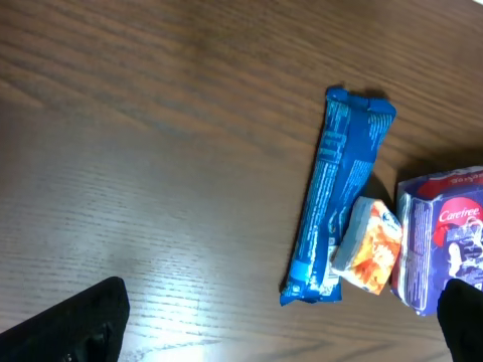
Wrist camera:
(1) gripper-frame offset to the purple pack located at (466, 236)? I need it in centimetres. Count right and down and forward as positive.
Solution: 16.3, 9.7, 16.5
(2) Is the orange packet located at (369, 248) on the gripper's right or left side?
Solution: right
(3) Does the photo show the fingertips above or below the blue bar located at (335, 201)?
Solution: below
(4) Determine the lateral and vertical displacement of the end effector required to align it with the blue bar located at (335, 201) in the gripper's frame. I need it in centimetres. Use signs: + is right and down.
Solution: 4.7, 6.6
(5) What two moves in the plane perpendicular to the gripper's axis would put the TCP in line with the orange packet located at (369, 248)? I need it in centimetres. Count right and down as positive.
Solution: 7.5, 9.9
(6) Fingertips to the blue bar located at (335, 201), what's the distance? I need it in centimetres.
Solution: 19.2
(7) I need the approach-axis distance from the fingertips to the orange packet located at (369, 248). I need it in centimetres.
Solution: 15.1
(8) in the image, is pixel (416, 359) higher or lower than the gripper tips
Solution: lower
